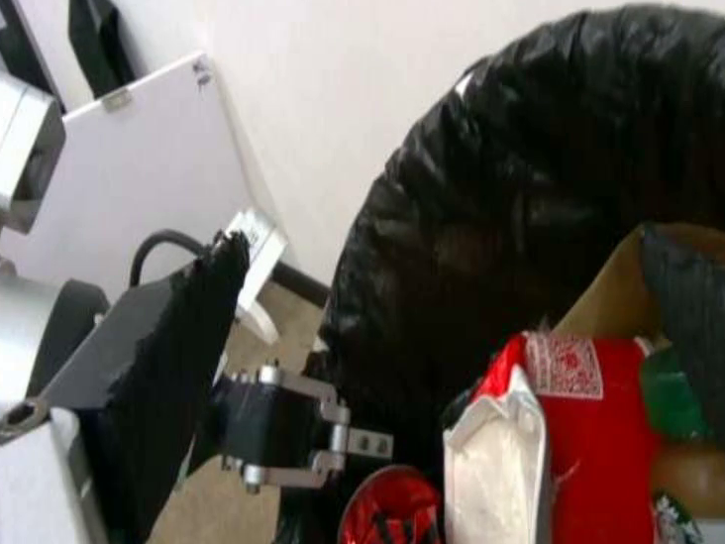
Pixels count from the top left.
How much distance separates the camera from the spot at pixel x=496, y=33, in inches? Format: JSON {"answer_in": 20.3}
Does the spot at pixel x=303, y=277 sit beyond the 70 inches mark from the camera? Format: JSON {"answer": false}
I'm trying to figure out if the spot at pixel x=140, y=29 or the spot at pixel x=30, y=61 is closer to the camera. Which? Format: JSON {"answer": "spot at pixel x=140, y=29"}
What's the 3D distance the spot at pixel x=316, y=272 to the spot at pixel x=303, y=277, in inches? Format: JSON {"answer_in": 2.6}
What's the distance from my viewpoint to the spot at pixel x=73, y=80, in inches? Format: JSON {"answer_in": 65.5}
